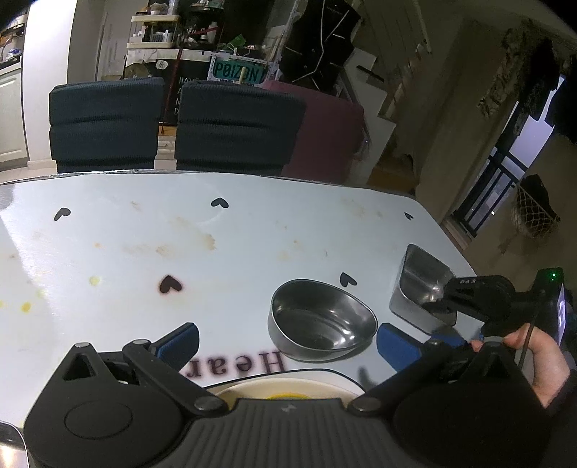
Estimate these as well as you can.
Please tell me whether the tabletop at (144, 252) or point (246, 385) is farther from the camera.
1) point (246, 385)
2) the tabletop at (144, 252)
2
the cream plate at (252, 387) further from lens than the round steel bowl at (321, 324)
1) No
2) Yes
1
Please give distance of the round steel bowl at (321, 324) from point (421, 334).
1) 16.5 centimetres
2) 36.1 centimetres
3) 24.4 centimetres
1
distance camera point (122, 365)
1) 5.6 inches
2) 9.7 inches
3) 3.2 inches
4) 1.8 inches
3
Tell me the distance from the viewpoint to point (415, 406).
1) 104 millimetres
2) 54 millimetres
2
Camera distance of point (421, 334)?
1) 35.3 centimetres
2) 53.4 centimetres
1
